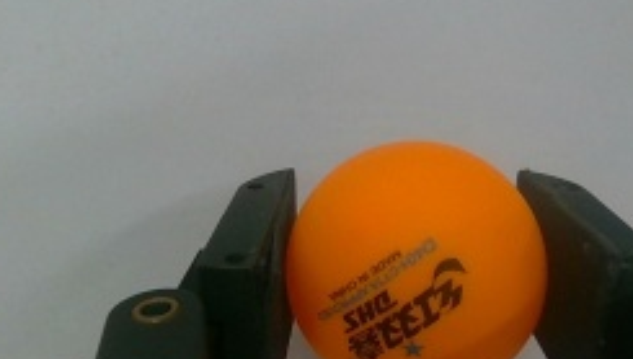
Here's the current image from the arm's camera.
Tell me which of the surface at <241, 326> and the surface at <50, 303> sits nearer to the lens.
surface at <241, 326>
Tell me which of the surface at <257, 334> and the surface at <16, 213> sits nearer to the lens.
surface at <257, 334>
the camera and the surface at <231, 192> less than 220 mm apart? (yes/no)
yes
